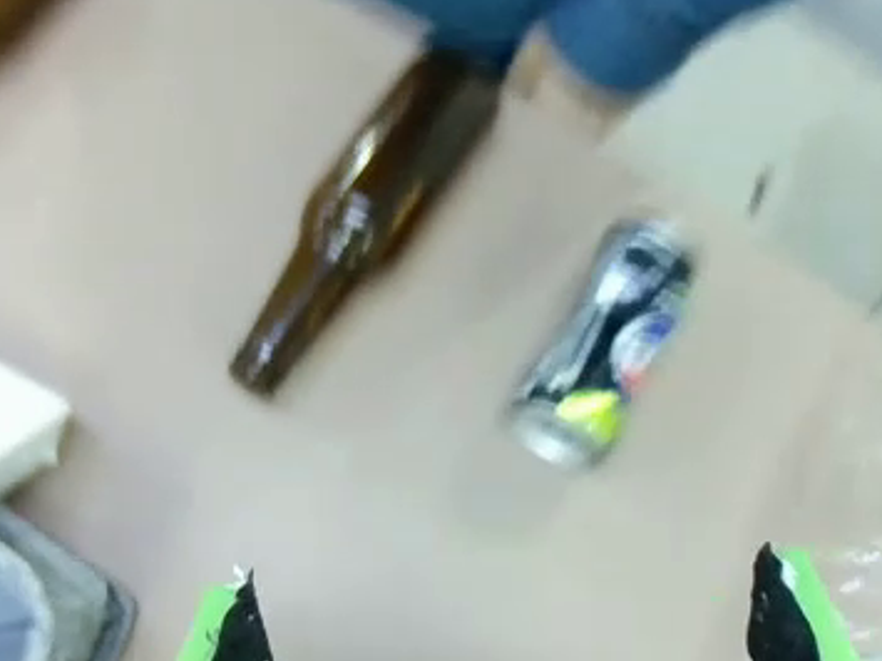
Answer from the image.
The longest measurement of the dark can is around 0.128 m.
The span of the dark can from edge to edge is 0.045 m.
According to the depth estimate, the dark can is 0.413 m from the camera.
